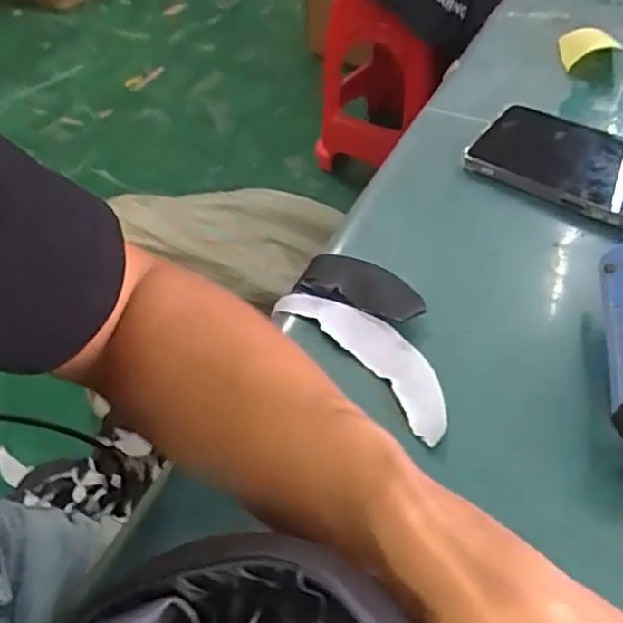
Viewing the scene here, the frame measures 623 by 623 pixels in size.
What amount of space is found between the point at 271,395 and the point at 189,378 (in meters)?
0.045

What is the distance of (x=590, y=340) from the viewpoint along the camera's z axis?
1.246 feet

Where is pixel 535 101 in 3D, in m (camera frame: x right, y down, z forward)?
(0.179, -0.167, 0.506)

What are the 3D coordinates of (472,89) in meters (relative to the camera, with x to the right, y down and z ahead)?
(0.141, -0.194, 0.554)

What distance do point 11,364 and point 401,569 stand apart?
17.6 centimetres

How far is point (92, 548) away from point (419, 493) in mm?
338

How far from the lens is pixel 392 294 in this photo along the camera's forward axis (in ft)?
1.255

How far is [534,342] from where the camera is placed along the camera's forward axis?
1.635ft

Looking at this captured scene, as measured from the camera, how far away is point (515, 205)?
0.468 m

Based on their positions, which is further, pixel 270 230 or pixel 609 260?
pixel 270 230

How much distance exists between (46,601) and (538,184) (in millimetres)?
425

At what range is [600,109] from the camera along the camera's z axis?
21.14 inches

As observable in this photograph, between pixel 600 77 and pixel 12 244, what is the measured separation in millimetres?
527

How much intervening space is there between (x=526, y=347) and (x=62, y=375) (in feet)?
1.161

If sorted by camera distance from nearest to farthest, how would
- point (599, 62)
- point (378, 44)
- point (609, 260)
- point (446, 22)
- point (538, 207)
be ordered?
point (609, 260) < point (538, 207) < point (599, 62) < point (446, 22) < point (378, 44)

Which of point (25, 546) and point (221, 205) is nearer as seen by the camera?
point (25, 546)

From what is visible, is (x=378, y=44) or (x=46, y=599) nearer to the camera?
(x=46, y=599)

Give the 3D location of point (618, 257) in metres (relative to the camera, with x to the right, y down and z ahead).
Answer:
(0.174, -0.031, 0.359)

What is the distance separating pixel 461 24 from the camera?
1289 mm

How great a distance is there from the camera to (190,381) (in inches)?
10.31

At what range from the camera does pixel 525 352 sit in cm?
50.4

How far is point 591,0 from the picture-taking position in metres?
0.673

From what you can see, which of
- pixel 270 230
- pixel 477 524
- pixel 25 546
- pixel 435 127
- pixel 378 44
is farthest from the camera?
pixel 378 44
